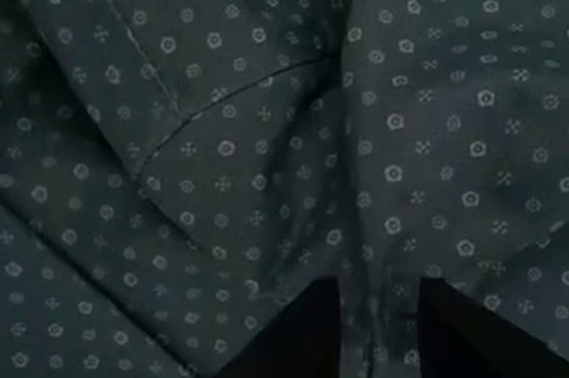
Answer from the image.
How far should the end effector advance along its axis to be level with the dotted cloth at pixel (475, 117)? 5.1 cm.
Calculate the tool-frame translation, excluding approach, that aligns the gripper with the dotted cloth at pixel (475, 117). 2.6 cm to the right / 2.8 cm up.
